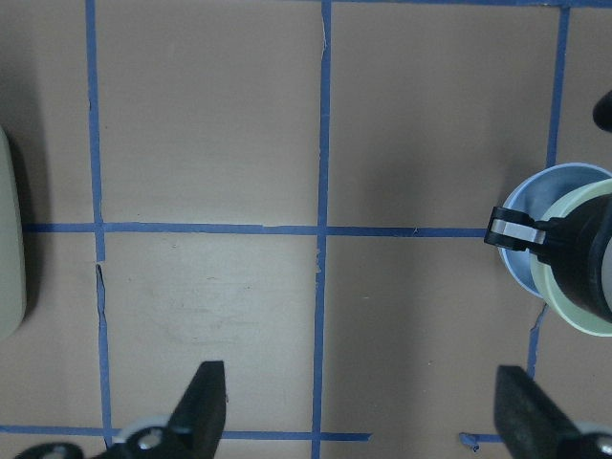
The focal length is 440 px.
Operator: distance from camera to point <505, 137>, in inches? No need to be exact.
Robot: 18 inches.
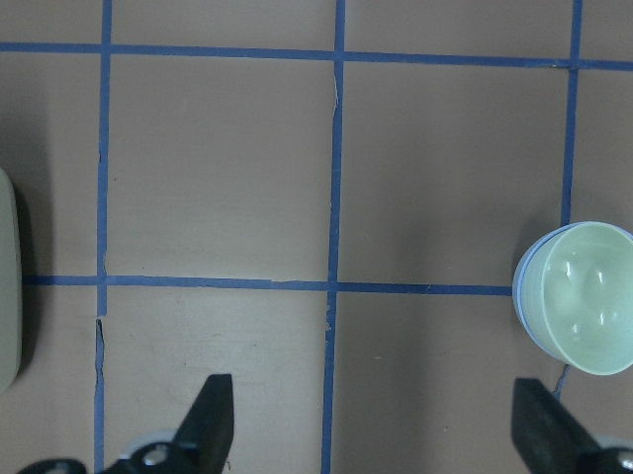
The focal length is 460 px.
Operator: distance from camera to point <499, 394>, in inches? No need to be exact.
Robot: 19 inches.
